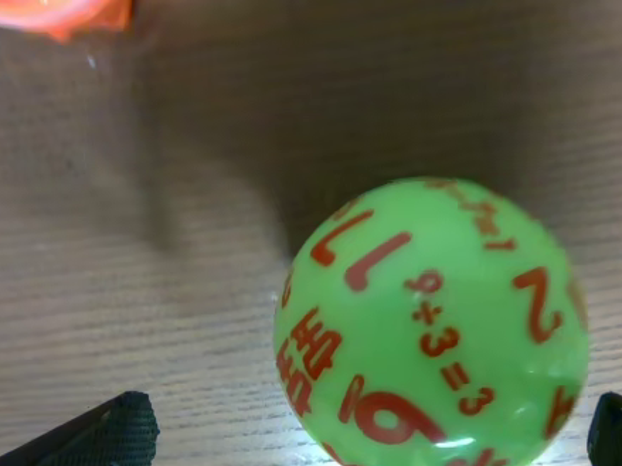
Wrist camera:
<question>How far are you from the glossy lime-green ball? Measure from the fingertips. In millimeters, please.</question>
<answer>33 mm</answer>
